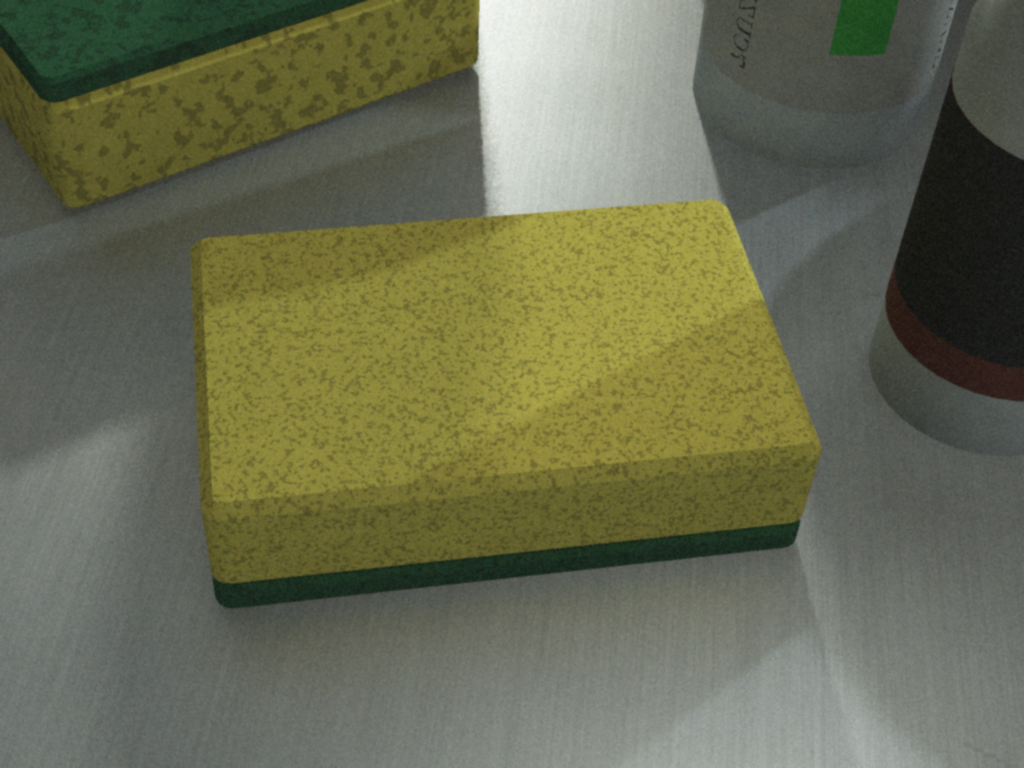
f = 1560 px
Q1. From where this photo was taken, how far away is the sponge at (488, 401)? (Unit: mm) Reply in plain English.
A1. 255 mm.

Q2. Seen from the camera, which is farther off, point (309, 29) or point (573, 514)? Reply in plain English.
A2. Farther: point (309, 29)

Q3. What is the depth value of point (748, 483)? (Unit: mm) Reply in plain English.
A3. Somewhere near 254 mm.

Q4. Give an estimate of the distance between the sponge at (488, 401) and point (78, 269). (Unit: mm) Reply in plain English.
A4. My estimate is 102 mm.

